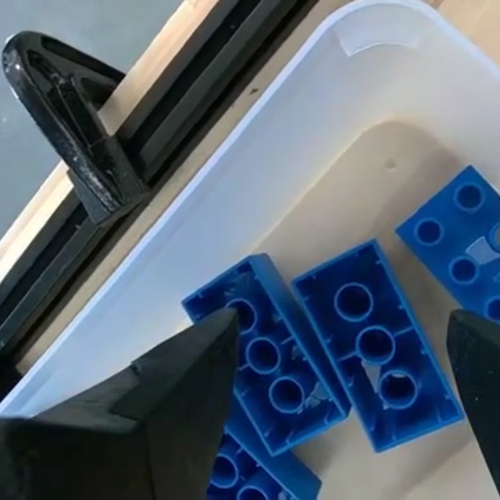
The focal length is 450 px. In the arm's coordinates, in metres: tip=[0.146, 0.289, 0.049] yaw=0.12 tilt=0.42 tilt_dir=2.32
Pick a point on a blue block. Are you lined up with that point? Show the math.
Blue block: pixel (379, 352)
Going straight down, the gripper lands at: (373, 310)
Offset right in the picture ≈ 0.002 m
Offset up in the picture ≈ -0.013 m
Picture right, in the arm's axes = (cos(yaw), sin(yaw)) = (cos(0.12), sin(0.12)) = (0.993, 0.120)
Picture up, in the arm's axes = (-sin(yaw), cos(yaw)) = (-0.120, 0.993)
Move = offset right × picture right + offset up × picture up = 0.002 × (0.993, 0.120) + (-0.013) × (-0.120, 0.993) = (0.004, -0.013) m
Goal = tip + move = (0.146, 0.289) + (0.004, -0.013) = (0.150, 0.276) m
Distance to move = √(0.004² + (-0.013)²) = 0.014 m
Lined up (within 0.02 m)? 0.014 < 0.02, so yes
